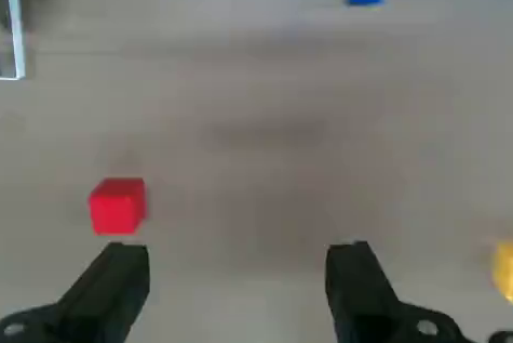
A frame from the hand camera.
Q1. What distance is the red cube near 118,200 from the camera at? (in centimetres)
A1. Looks like 46.6 cm.

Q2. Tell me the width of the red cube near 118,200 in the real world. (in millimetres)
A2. Somewhere near 63 mm.

